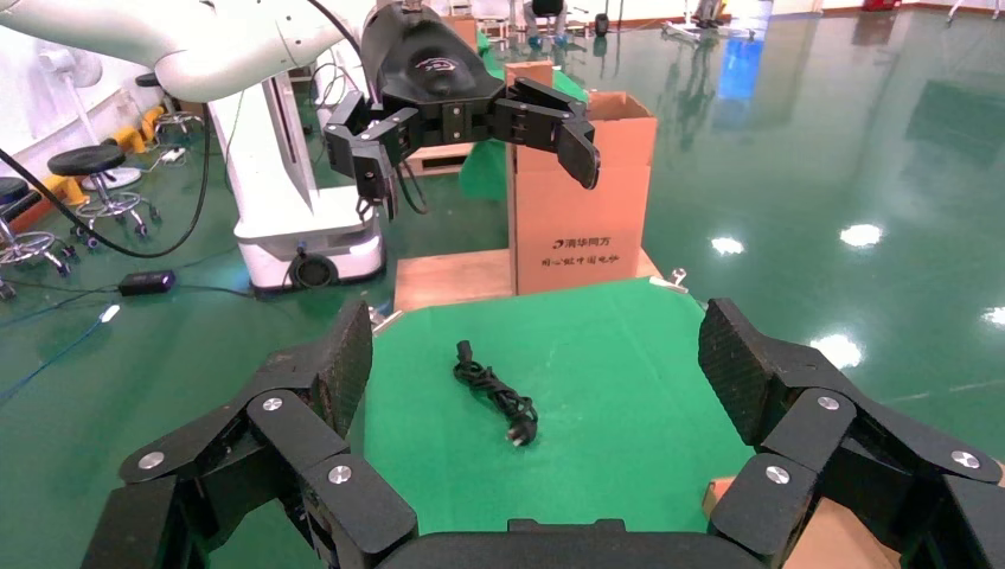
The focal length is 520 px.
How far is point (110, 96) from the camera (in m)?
3.96
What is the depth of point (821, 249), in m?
2.35
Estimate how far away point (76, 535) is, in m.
1.47
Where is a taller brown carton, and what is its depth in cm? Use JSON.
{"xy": [577, 225], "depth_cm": 158.1}
